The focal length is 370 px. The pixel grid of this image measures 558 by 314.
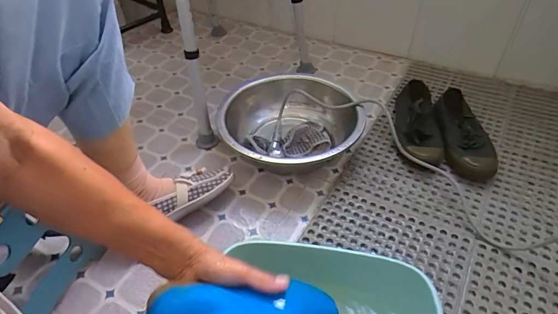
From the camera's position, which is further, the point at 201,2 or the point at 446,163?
the point at 201,2

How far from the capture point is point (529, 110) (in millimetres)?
980

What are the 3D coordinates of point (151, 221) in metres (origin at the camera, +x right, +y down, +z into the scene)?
(-0.149, 0.074, 0.429)

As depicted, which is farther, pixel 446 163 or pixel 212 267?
pixel 446 163

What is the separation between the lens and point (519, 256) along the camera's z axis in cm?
65.7

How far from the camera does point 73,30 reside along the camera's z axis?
0.47m

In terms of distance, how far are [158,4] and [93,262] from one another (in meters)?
1.09

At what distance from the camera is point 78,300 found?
2.102ft

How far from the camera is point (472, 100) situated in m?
1.00

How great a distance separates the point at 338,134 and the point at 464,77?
0.51m

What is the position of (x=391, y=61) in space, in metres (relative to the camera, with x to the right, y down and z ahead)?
(0.360, -0.306, 1.191)

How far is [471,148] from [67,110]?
0.79 m

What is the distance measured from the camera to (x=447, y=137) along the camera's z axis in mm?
836

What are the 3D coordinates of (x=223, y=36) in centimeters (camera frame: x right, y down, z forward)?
(-20.7, -44.8, 137.8)

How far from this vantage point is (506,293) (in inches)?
24.15

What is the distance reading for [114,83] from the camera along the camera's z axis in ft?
1.79

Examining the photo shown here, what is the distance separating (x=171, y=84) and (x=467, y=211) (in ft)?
2.89

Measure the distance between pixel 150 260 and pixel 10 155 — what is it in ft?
0.60

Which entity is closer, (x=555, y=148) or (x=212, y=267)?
(x=212, y=267)

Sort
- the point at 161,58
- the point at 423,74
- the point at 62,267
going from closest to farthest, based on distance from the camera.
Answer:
the point at 62,267, the point at 423,74, the point at 161,58

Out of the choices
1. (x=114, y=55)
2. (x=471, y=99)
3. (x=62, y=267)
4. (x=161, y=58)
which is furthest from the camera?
(x=161, y=58)

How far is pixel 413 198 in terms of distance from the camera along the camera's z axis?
30.22 inches

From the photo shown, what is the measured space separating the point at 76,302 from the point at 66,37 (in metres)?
0.44
